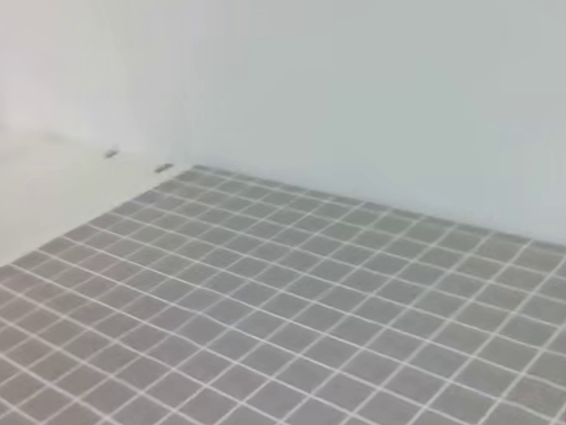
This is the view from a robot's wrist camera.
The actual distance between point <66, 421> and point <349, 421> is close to 228mm.
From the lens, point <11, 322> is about 792mm away.
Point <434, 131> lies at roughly 837mm from the camera.
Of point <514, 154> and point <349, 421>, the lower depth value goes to point <349, 421>.
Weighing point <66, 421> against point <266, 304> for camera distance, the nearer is point <66, 421>.
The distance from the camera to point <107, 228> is 950mm.
